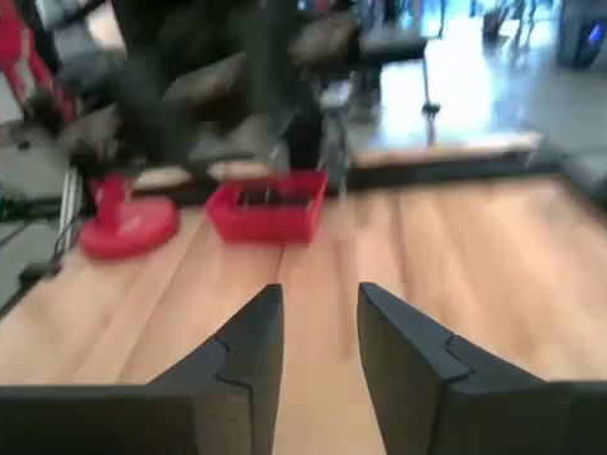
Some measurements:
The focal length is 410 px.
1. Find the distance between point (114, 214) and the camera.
0.585 m.
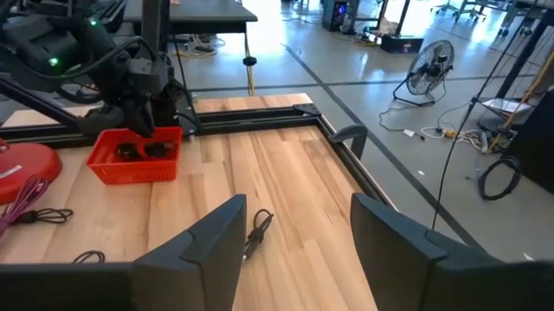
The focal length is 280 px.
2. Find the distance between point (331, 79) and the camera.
3.205 m.
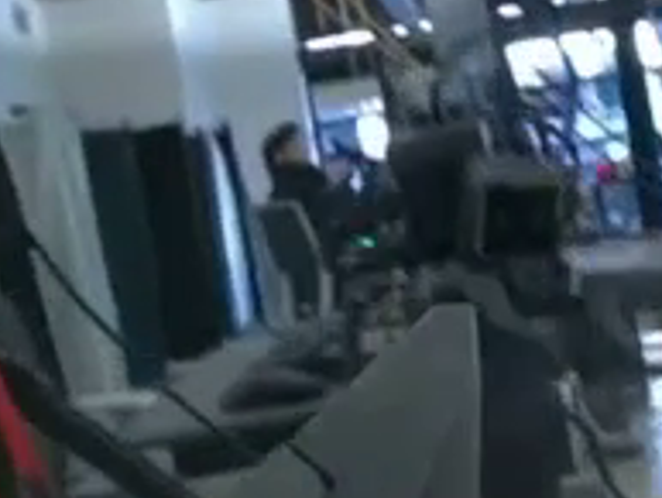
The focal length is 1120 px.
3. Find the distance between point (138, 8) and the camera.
5.600 m.
